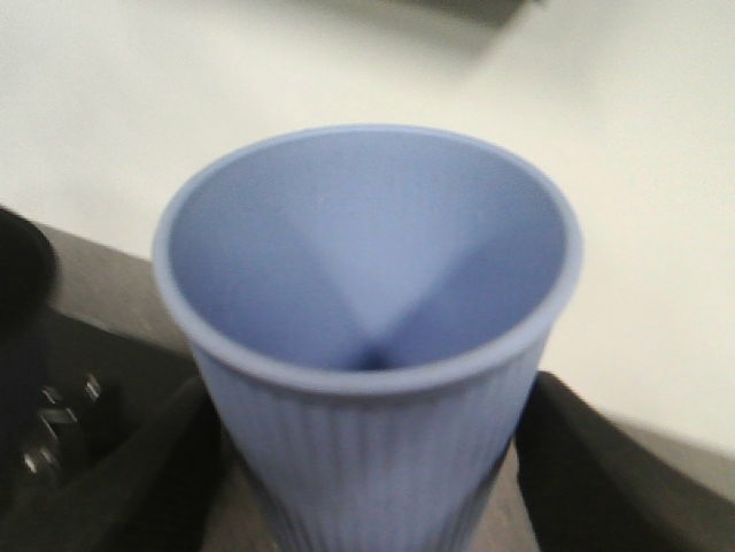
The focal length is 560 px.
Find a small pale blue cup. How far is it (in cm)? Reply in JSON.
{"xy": [365, 281], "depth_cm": 17.2}
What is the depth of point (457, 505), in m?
0.103
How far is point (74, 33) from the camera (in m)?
0.436
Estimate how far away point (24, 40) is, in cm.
44.6
